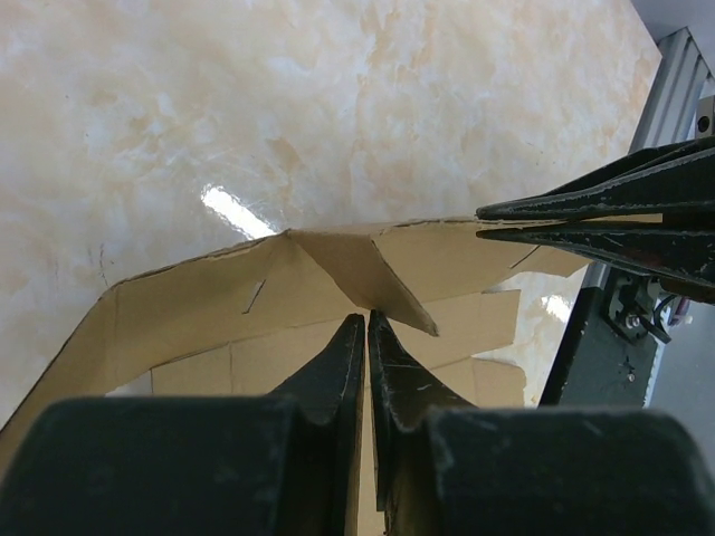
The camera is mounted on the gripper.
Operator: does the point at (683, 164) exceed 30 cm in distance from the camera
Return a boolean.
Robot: false
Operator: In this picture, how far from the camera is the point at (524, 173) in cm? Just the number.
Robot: 36.3
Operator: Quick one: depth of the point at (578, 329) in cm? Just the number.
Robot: 38.9
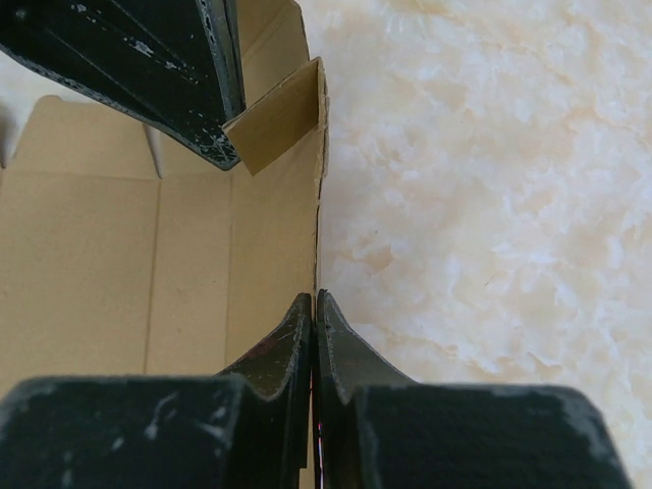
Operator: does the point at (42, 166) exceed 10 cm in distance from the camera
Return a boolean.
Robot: true
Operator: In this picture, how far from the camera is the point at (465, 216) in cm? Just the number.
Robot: 28.6
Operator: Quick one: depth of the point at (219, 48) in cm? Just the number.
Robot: 11.8
